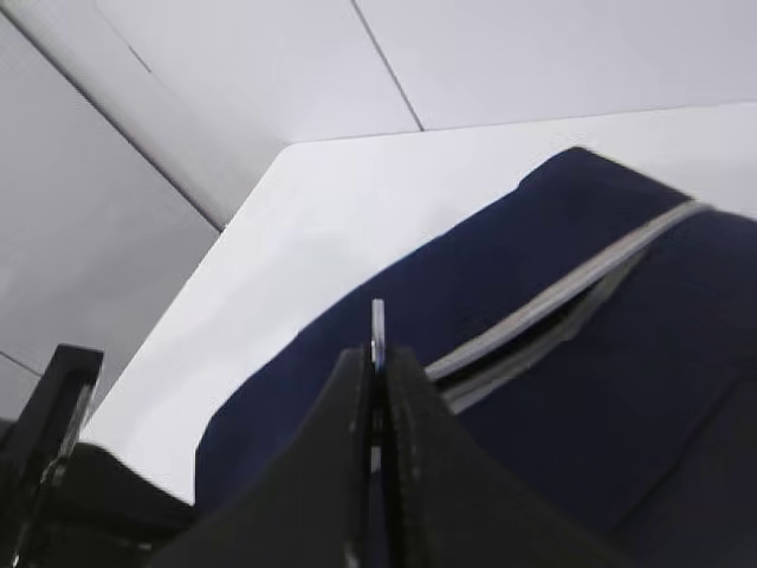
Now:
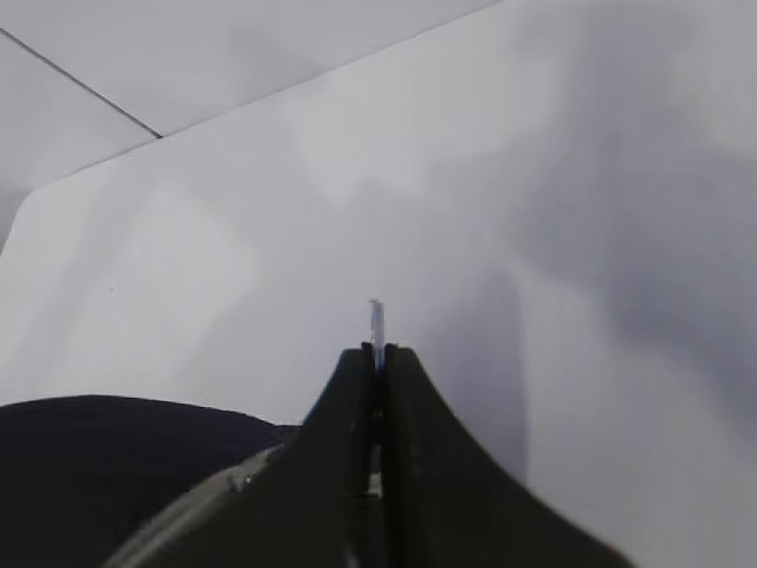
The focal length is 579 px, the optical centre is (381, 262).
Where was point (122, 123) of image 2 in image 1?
[400, 111]
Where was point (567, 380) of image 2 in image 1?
out of view
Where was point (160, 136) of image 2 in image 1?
[423, 129]
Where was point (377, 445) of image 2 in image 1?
on the gripper
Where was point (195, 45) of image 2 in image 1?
[500, 66]
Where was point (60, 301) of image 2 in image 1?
[307, 230]
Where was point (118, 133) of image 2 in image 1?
[392, 117]
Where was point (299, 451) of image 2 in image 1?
on the gripper
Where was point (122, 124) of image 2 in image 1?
[399, 112]
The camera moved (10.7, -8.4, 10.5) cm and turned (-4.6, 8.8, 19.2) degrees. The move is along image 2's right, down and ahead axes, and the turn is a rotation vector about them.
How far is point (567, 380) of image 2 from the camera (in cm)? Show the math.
Match in image 1: out of view, so can't triangulate
Depth by eye: about 28.7 cm
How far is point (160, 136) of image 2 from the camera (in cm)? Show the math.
Match in image 1: (423, 129)
Lens distortion: small
Without the rotation = (423, 129) rotated by (4.6, -8.8, -19.2) degrees = (280, 87)
Disparity in x = 280 - 160 = 120 px
Pixels from centre = 280 - 381 = -101 px
Depth = (focal length * move right - pixels from centre * move ahead) / disparity = (579 * 10.7 - (-101) * 10.5) / 120 = (6195.3 - (-1060.5)) / 120 = 7255.8 / 120 = 60.5 cm
